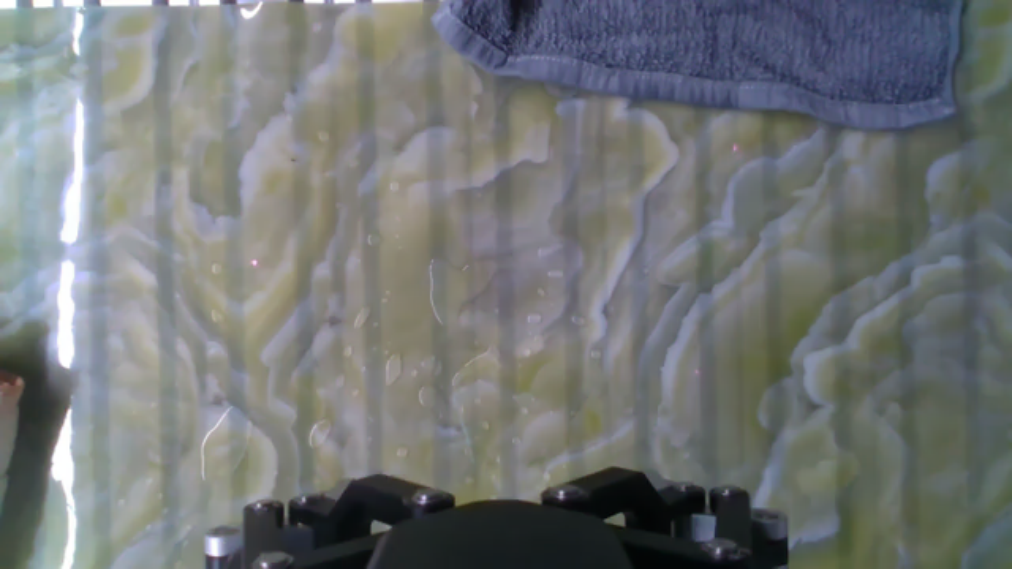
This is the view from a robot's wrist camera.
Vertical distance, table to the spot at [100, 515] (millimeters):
0
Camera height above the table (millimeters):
427
